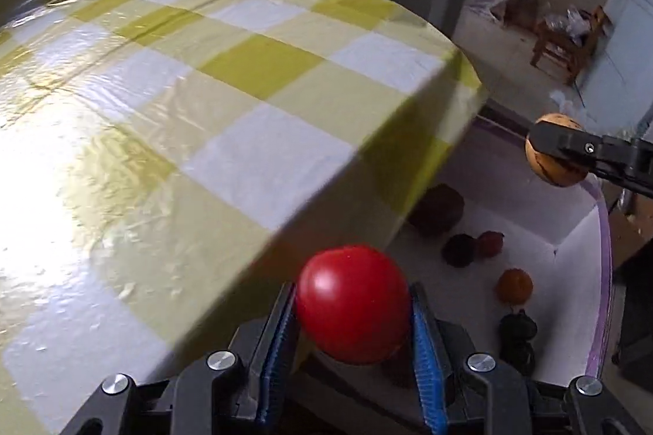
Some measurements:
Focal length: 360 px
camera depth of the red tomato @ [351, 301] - 9.6 cm
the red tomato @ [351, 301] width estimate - 3.4 cm
